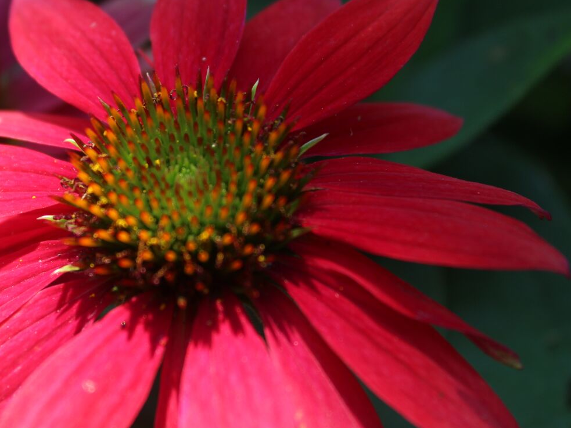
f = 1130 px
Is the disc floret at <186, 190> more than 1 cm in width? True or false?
true

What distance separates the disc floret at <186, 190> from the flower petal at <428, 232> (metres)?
0.032

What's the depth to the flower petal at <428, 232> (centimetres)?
12.4

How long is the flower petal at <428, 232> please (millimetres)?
30

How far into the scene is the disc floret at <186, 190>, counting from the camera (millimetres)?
143

